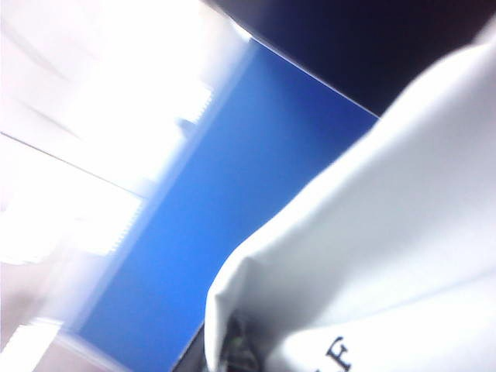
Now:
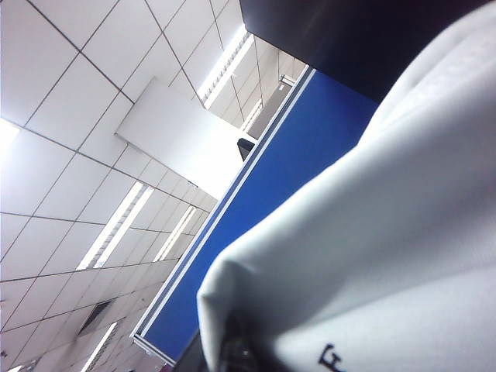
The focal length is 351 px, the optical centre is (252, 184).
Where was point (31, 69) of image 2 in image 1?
out of view
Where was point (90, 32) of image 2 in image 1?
out of view
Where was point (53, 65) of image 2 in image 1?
out of view
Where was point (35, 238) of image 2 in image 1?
out of view
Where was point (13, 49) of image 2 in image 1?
out of view
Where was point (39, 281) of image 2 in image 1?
out of view
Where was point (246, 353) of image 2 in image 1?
on the gripper
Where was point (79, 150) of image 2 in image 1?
out of view
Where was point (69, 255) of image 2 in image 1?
out of view
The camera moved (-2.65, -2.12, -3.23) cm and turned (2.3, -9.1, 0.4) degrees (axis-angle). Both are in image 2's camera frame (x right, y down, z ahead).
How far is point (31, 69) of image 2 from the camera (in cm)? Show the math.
Match in image 1: out of view, so can't triangulate
Depth ≈ 171.3 cm
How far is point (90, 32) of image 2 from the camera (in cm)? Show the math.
Match in image 1: out of view, so can't triangulate
Depth ≈ 191.8 cm
